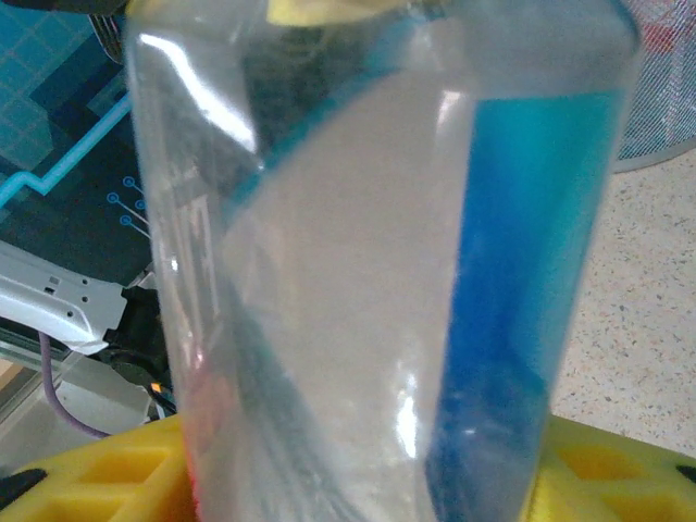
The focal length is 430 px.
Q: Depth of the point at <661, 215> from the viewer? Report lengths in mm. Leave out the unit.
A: 356
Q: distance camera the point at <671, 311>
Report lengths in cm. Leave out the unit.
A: 31.5
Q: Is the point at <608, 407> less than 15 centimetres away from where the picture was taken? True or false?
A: False
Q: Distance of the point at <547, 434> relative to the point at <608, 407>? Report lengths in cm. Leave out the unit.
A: 28.7
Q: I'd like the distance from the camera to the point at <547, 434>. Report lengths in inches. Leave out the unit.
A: 2.9
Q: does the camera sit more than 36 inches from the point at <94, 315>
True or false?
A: False
